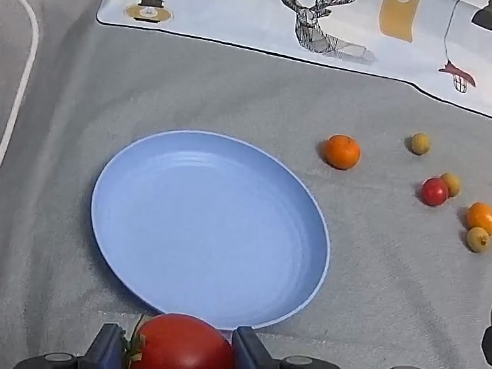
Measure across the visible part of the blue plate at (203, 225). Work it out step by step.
Actual span ≈ 19.9 cm
Opposite edges: (93, 193), (328, 264)
Apparent span = √((328 − 93)² + (264 − 193)²) = 245 px
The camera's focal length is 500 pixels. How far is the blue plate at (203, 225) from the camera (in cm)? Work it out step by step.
Distance from the camera = focal length × actual span ÷ apparent span = 500 × 19.9 ÷ 245 = 40.6 cm
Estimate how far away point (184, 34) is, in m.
0.601
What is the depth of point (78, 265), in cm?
36.7
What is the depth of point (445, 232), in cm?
47.8
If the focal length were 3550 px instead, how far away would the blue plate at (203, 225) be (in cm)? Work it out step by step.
Distance from the camera = focal length × actual span ÷ apparent span = 3550 × 19.9 ÷ 245 = 288.3 cm
